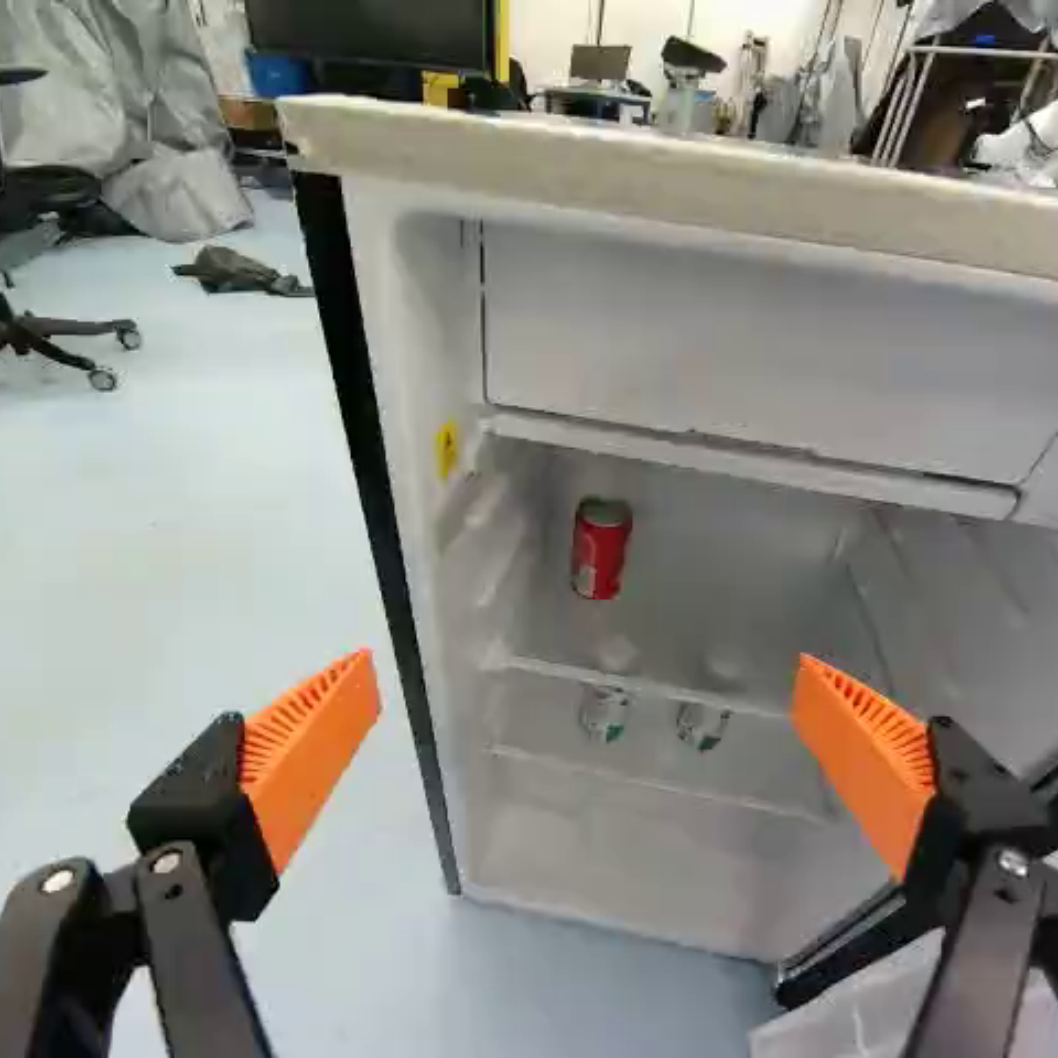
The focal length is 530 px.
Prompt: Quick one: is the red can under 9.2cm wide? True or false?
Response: True

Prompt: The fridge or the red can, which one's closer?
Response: The fridge

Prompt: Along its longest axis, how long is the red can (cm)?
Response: 10.7cm

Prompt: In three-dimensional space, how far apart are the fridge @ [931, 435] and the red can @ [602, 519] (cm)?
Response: 28.4cm

